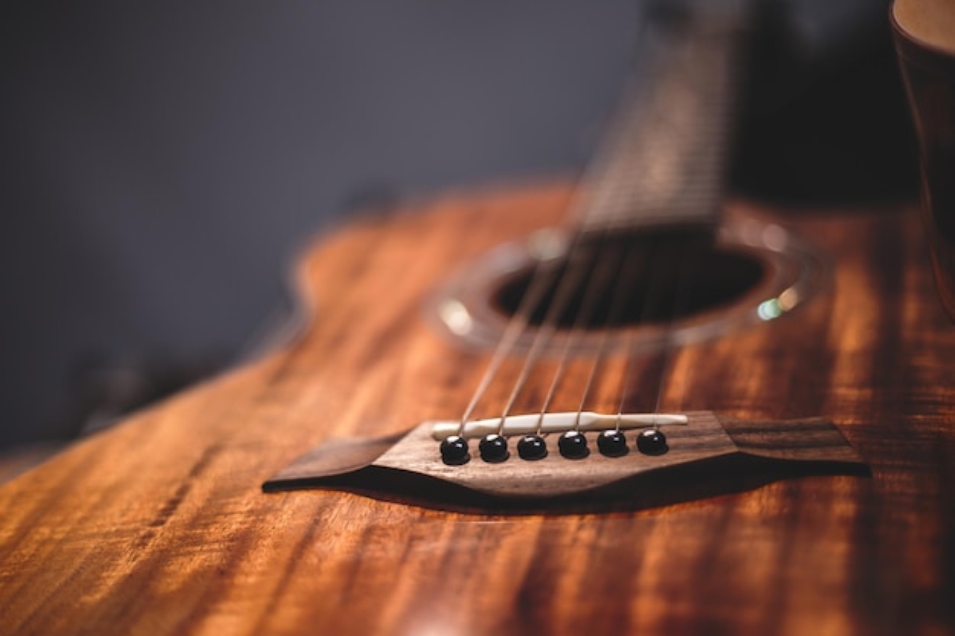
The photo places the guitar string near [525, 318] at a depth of 465 mm.
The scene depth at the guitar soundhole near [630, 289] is 497 mm.
